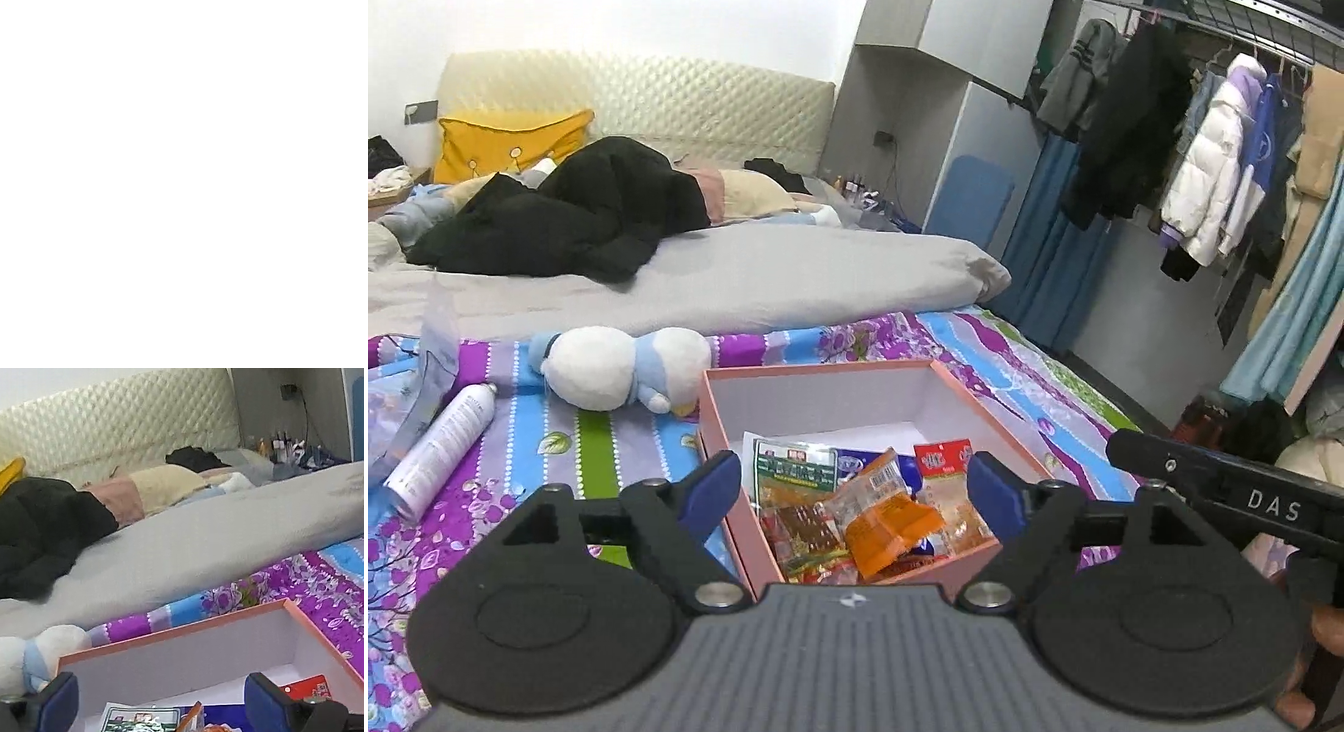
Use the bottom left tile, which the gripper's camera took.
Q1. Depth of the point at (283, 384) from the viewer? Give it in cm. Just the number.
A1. 219

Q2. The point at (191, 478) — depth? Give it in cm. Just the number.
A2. 140

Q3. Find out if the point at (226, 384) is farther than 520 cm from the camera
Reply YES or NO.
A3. NO

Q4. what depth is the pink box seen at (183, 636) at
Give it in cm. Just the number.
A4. 57

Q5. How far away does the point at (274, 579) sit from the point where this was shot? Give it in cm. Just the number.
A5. 83

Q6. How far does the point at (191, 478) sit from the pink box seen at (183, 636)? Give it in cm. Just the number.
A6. 91

